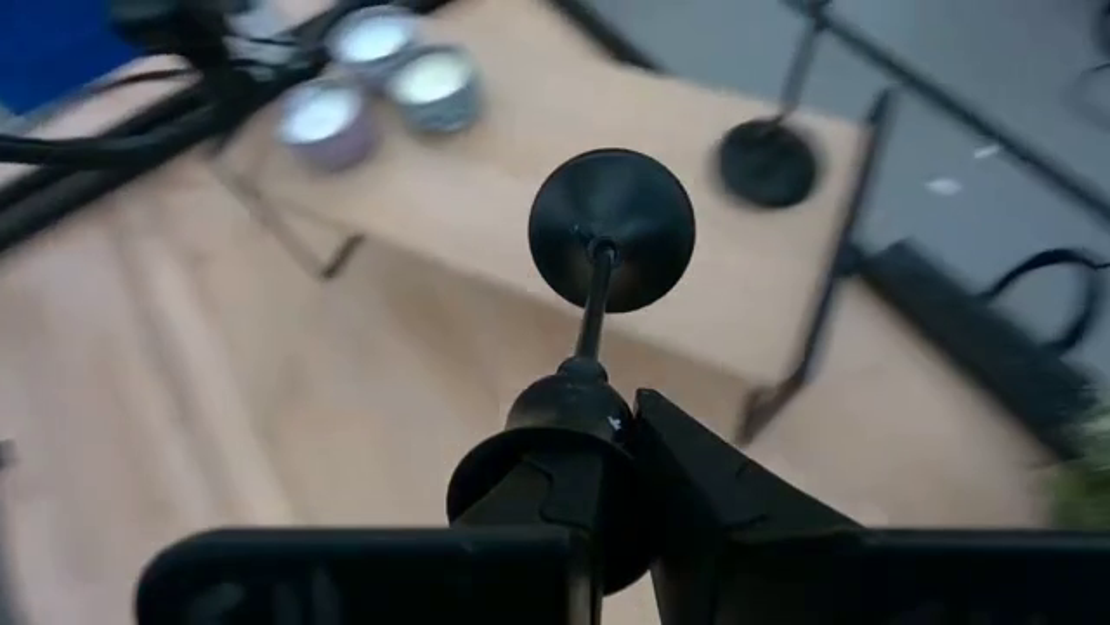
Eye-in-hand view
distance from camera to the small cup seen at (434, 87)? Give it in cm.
38.5
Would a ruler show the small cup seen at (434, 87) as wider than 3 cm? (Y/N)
Y
